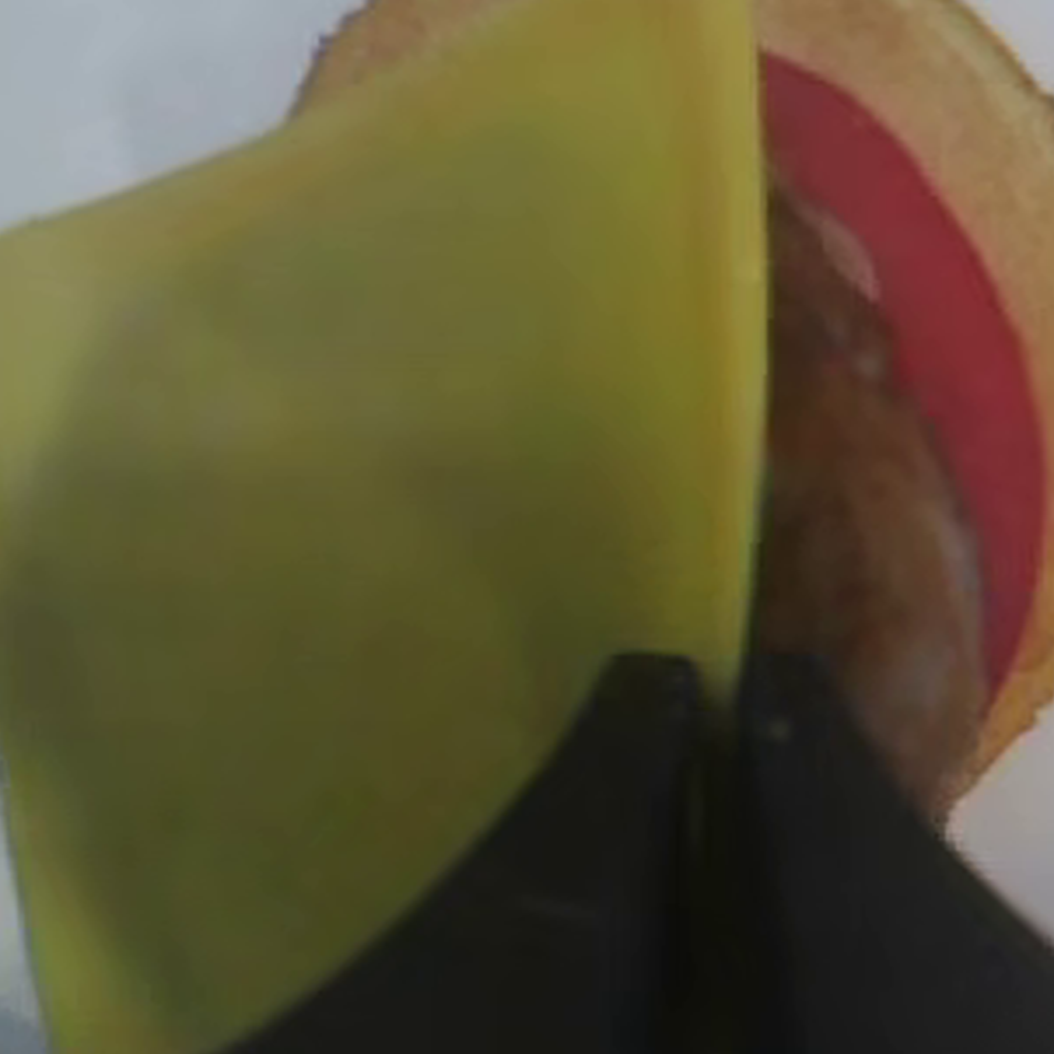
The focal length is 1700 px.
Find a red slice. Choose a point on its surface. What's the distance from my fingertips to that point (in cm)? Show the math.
Where the fingertips would meet: at (714, 784), depth ≈ 12.2 cm
Red slice: at (964, 365), depth ≈ 14.4 cm
Ahead = object depth - fingertip depth = 14.4 - 12.2 = 2.2 cm
Right of the fingertips ≈ 2.1 cm
Down from the fingertips ≈ -3.1 cm
Straight-line distance = √(ahead² + right² + down²) = √(2.2² + 2.1² + (-3.1)²) = 4.3 cm
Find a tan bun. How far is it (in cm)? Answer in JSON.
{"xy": [845, 5], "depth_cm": 15.5}
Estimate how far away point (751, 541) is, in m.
0.129
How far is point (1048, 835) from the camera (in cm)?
16.8
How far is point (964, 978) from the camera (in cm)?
7.5
